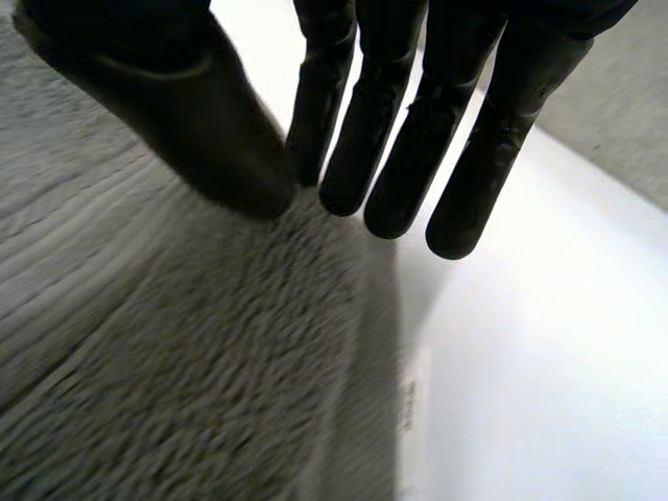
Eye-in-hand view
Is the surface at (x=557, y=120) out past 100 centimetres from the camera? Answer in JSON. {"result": false}
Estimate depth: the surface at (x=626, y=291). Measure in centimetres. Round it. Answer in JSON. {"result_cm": 28}
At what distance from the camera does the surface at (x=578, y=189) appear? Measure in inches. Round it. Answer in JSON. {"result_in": 16}
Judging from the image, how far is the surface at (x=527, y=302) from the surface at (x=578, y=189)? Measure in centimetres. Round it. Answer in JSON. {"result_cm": 25}
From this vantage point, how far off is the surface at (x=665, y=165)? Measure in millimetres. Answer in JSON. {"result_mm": 466}
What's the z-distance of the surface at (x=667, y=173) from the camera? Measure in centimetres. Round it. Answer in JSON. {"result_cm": 47}
